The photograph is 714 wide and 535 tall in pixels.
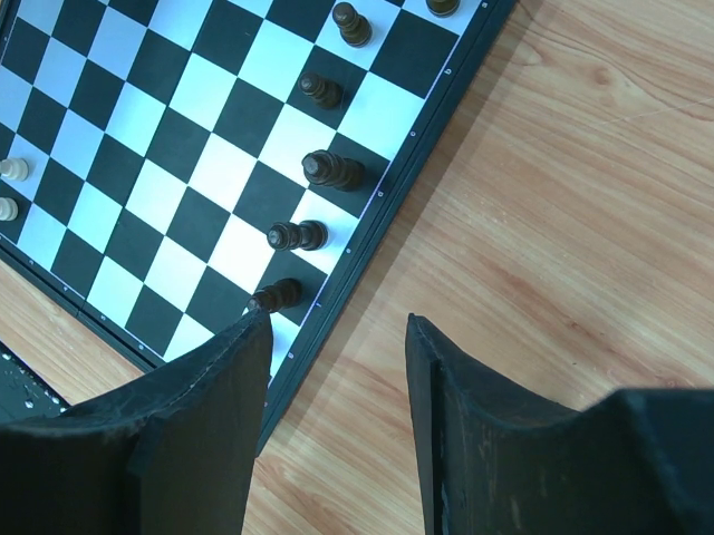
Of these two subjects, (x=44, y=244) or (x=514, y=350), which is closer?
(x=514, y=350)

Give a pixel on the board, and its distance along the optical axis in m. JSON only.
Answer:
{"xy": [167, 144], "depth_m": 0.294}

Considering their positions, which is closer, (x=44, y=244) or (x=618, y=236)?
(x=618, y=236)

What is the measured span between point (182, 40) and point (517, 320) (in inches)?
10.07

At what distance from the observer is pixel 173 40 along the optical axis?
28.8 centimetres

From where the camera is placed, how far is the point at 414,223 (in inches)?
10.79

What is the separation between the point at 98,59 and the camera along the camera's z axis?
30.6cm

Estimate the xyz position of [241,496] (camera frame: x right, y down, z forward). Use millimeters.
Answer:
(-27, 53, 111)

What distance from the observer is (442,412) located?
0.274 feet

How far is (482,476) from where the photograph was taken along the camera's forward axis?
5.9cm

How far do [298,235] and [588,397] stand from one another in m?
0.174

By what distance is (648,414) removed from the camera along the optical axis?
3.3 centimetres

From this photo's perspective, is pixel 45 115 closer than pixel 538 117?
No

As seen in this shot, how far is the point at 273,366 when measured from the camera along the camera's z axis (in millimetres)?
284

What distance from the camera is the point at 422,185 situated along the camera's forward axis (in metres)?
0.271

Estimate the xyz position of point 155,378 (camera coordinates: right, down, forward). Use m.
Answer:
(-0.039, 0.022, 0.093)

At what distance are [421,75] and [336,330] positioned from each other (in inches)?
6.01

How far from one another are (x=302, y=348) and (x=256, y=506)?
0.125 m
